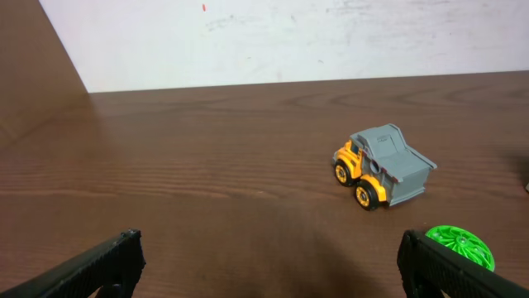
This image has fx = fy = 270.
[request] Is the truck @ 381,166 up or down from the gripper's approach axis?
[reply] down
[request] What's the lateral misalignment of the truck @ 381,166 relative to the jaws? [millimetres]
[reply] right 115 mm
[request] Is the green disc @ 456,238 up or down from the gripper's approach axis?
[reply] down
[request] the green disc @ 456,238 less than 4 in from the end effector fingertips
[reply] no
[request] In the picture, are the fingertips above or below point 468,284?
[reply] above
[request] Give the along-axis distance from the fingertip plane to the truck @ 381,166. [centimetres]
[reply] 16.1 cm
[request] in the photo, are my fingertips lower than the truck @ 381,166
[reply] yes
